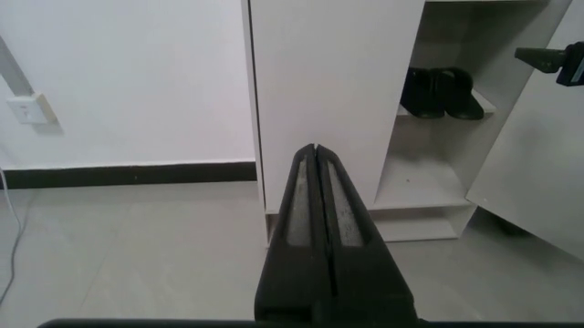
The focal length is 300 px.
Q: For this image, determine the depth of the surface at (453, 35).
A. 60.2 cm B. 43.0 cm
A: A.
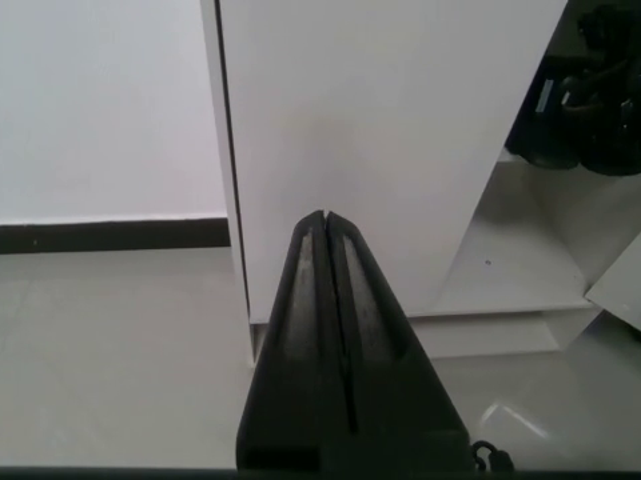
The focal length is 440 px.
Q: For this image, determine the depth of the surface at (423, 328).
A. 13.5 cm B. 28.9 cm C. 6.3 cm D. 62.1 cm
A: D.
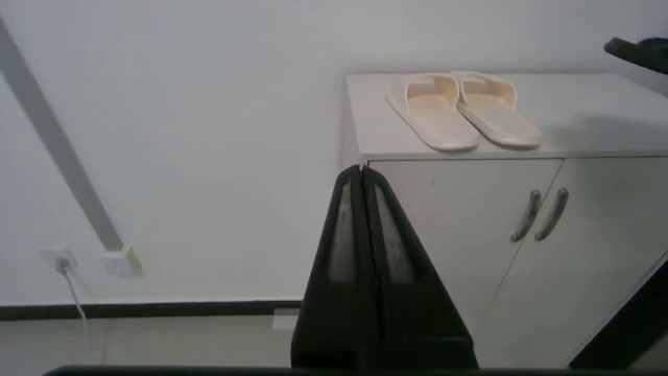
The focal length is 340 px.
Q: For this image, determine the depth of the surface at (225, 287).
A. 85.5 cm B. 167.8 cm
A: A.
